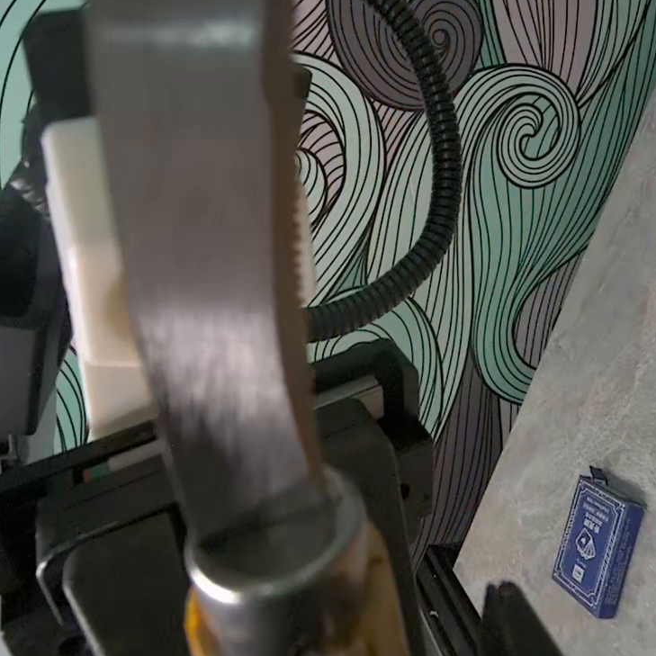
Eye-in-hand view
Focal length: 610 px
To pick up the small dark-blue box, how wide is it across? Use centimetres. A rough figure will do. 6 centimeters
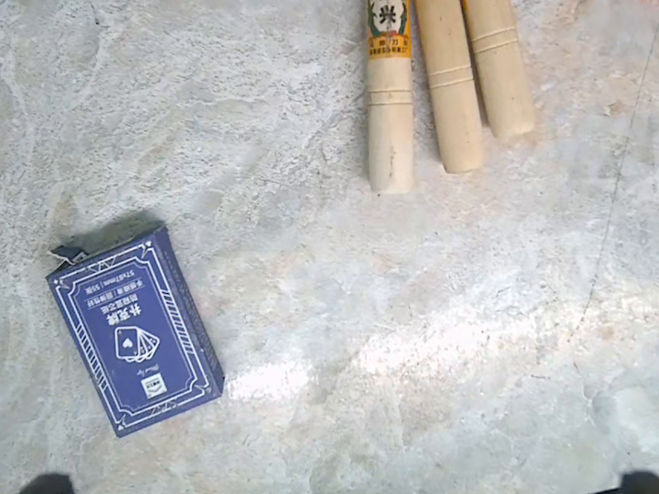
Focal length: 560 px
To pick up the blue playing-card box, how wide is it across? Use centimetres. A rough figure will do. 6 centimeters
